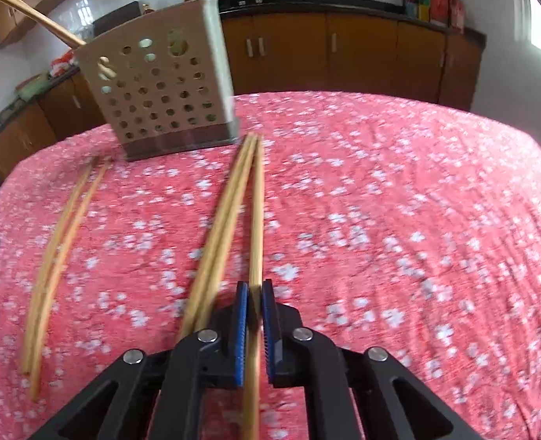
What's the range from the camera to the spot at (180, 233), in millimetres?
Looks like 161 mm.
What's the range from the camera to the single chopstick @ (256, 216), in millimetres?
Looks like 161 mm.
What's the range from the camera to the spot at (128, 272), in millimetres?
Looks like 143 mm.
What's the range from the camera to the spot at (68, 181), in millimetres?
Looks like 231 mm.
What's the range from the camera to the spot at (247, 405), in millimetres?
Looks like 89 mm.
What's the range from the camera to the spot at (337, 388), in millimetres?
Looks like 49 mm.
